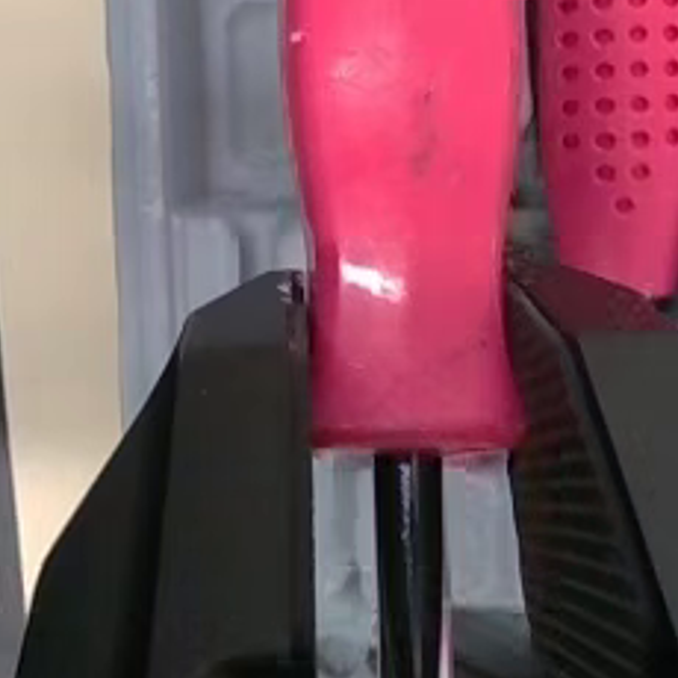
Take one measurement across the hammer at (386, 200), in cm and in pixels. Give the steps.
Physical size ~ 1.6 cm
Edges: (302, 200), (508, 200)
Size in the image = 508 - 302 = 206 px
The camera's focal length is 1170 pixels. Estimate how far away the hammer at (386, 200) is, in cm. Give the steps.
Distance from the camera = focal length * physical size / size in the image = 1170 * 1.6 / 206 = 9.1 cm
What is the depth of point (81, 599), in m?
0.064
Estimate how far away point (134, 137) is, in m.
0.171
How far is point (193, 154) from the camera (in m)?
0.177
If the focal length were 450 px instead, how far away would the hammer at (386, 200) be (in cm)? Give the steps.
Distance from the camera = focal length * physical size / size in the image = 450 * 1.6 / 206 = 3.5 cm
